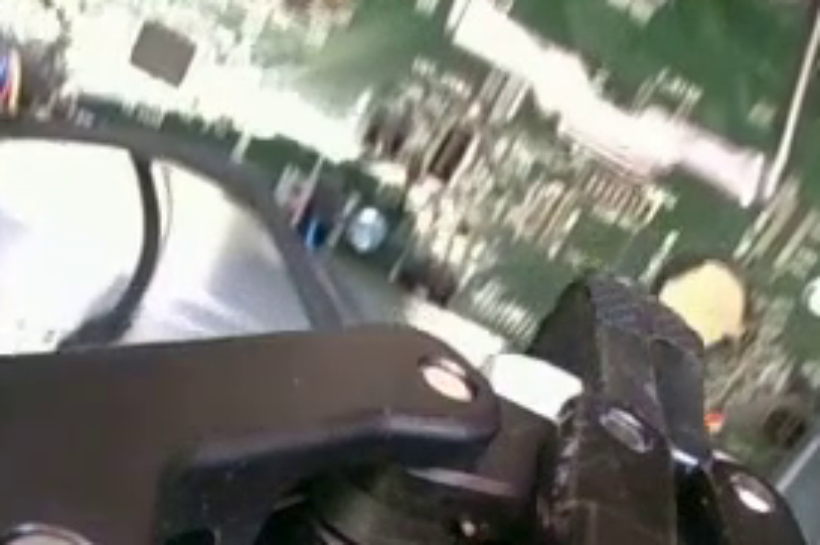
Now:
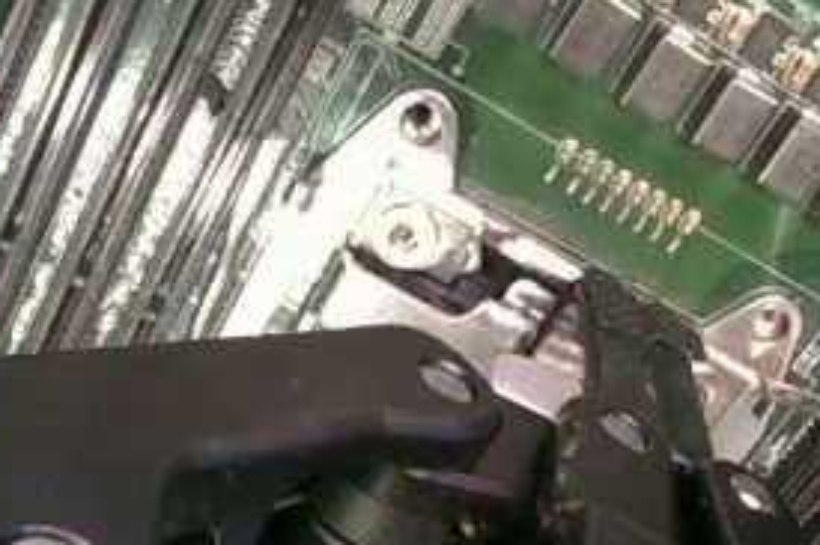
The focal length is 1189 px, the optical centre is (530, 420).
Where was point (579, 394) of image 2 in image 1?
moved
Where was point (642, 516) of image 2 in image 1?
on the gripper
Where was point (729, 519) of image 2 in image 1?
on the gripper
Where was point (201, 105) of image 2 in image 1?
out of view
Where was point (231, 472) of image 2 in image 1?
on the gripper
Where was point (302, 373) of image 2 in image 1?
on the gripper
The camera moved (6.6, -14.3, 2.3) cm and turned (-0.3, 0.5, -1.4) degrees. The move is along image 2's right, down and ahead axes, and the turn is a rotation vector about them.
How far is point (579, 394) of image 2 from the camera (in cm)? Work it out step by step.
In image 1: it moved, so can't triangulate
Estimated depth: about 13.1 cm
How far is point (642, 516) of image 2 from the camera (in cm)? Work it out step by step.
In image 1: it moves with the camera, so can't triangulate
Estimated depth: about 11.0 cm
